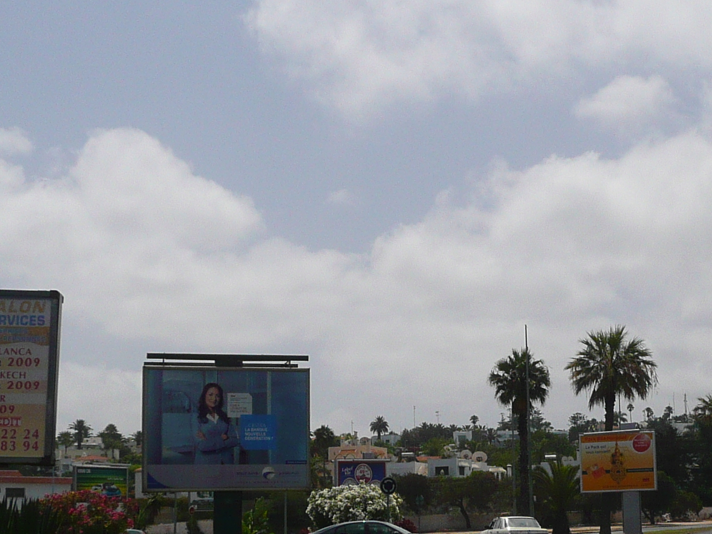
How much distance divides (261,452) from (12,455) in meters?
23.9

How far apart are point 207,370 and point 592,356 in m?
37.0

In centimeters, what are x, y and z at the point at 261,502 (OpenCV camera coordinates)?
(-444, 1114, 5546)

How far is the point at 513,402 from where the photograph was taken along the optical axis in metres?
71.0

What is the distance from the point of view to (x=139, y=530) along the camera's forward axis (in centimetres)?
5289

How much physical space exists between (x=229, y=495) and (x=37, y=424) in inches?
890

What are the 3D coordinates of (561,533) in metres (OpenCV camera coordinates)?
(11.86, 15.50, 66.05)

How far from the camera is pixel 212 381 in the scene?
38375 millimetres

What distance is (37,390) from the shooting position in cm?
1503

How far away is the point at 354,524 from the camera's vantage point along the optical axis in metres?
41.5

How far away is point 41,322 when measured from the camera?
49.5 feet

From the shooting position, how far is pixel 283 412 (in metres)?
38.6

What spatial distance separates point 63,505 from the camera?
21.8 meters

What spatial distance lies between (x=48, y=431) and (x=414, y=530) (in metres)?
50.3

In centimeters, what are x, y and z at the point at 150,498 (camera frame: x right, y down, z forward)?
(-717, 820, 4188)

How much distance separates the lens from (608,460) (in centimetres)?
6679
